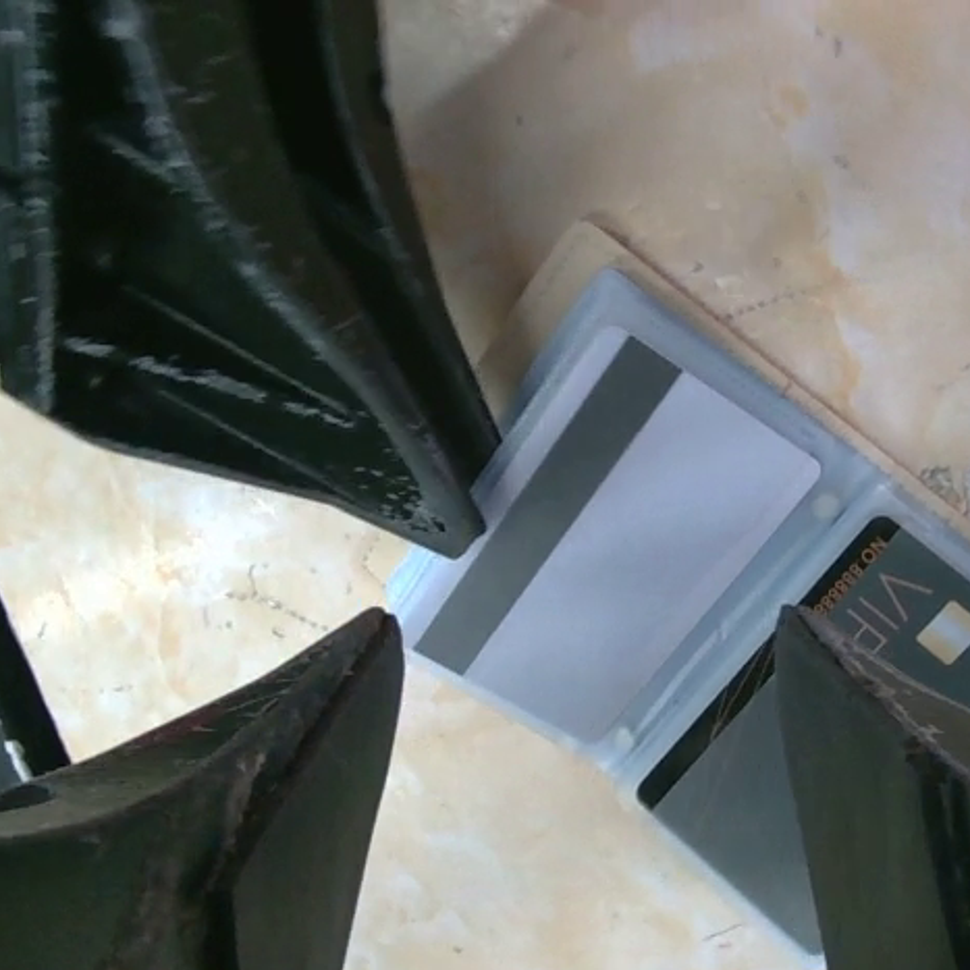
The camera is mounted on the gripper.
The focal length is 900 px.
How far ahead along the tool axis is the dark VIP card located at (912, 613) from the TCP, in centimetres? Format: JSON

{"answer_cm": 2}

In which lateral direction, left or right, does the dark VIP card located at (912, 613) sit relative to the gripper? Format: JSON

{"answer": "right"}

